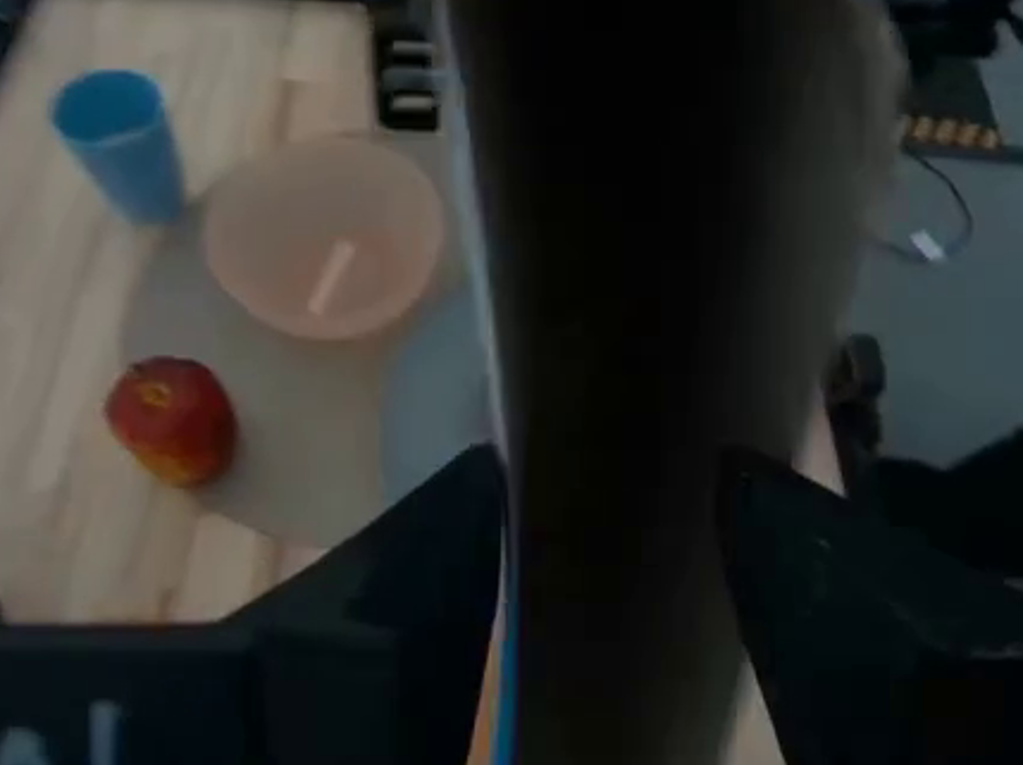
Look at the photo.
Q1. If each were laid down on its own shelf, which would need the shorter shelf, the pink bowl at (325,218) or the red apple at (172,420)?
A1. The red apple

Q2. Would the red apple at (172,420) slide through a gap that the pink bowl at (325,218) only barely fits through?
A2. Yes

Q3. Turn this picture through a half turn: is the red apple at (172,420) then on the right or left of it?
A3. Right

